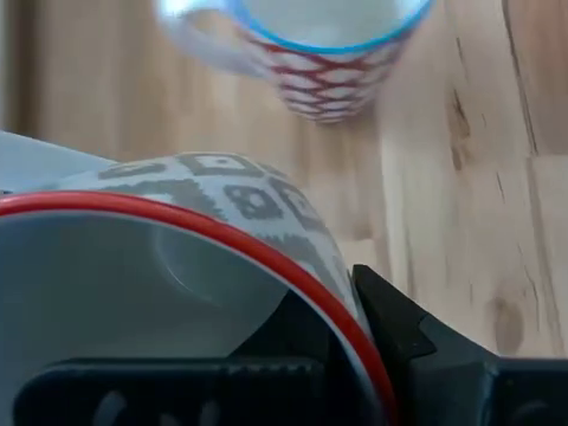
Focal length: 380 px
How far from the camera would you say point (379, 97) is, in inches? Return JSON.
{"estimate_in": 9.4}
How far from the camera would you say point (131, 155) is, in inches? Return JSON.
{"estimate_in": 9.8}
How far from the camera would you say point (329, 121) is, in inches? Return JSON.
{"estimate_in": 9.1}
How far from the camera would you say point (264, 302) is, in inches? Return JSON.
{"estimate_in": 4.8}
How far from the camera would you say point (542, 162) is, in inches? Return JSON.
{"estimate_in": 8.9}
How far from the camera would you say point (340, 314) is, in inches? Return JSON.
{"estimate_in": 2.4}
